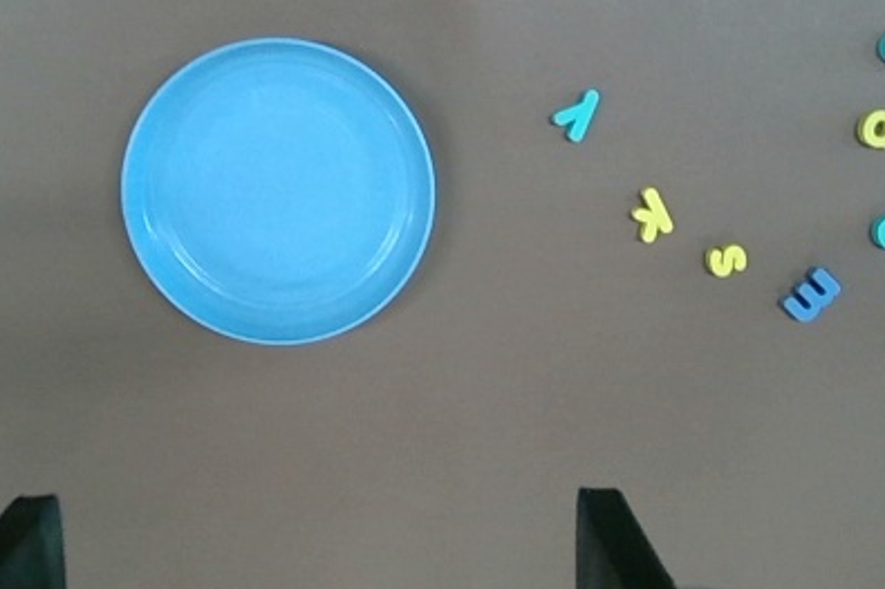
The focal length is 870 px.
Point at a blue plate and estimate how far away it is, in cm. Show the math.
Location: (278, 182)
Edge pixels: (122, 191), (433, 191)
Size in the image = 433 − 122 = 311 px
Actual size ≈ 19.7 cm
Distance from the camera = focal length × actual size ÷ size in the image = 870 × 19.7 ÷ 311 = 55.1 cm
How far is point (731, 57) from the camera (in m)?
0.568
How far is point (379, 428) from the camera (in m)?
0.603
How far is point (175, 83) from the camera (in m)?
0.540
